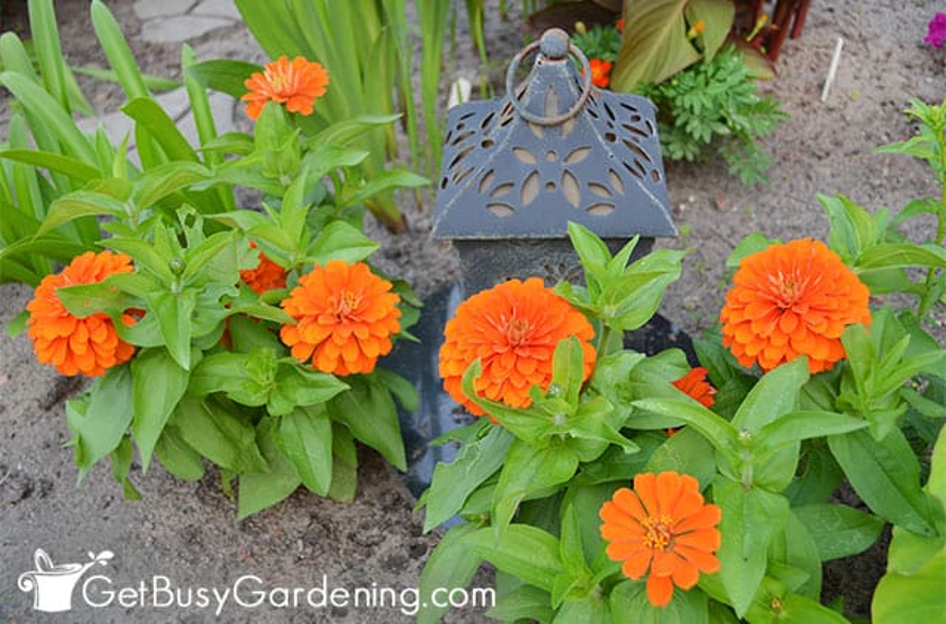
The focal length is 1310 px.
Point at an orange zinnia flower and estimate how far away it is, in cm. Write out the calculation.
Pixel: (510, 342)
Opposite edges: (441, 374), (577, 311)
Apparent span = sqrt((577 - 441)**2 + (374 - 311)**2) = 150 px
Actual span ~ 7.9 cm
Depth = focal length * actual span / apparent span = 1310 * 7.9 / 150 = 69.0 cm
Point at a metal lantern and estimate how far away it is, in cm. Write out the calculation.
Pixel: (549, 170)
Opposite edges: (454, 244), (646, 99)
Apparent span = sqrt((646 - 454)**2 + (244 - 99)**2) = 241 px
Actual span ~ 14.3 cm
Depth = focal length * actual span / apparent span = 1310 * 14.3 / 241 = 77.7 cm
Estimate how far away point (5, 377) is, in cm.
102.6
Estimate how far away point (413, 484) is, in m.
0.919
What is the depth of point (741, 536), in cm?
65.3
